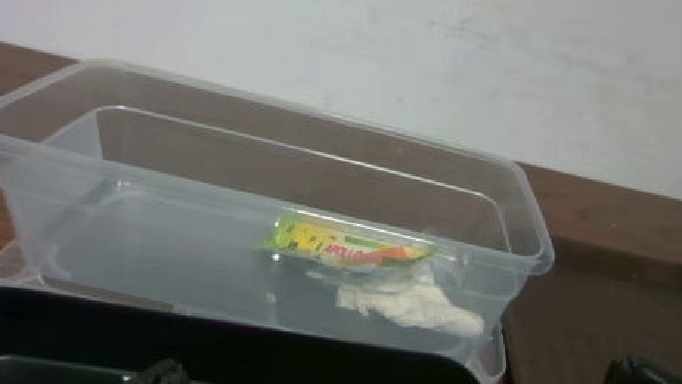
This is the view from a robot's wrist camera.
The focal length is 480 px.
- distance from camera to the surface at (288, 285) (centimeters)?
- About 28.4 centimeters.
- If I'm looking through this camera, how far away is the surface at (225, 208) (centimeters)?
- Estimated at 25.5 centimeters.
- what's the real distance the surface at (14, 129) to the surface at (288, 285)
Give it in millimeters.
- My estimate is 171 millimeters.
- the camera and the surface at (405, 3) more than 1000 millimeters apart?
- no
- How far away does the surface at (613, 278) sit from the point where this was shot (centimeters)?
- I'd estimate 41.5 centimeters.
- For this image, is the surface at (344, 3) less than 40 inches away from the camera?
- yes
